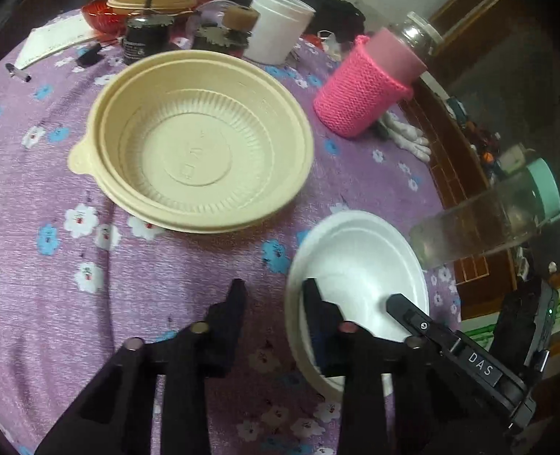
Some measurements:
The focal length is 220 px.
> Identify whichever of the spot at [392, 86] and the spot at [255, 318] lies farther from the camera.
The more distant is the spot at [392, 86].
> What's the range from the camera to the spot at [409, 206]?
It's roughly 273 mm from the lens.
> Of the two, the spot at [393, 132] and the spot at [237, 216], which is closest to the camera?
The spot at [237, 216] is nearer.
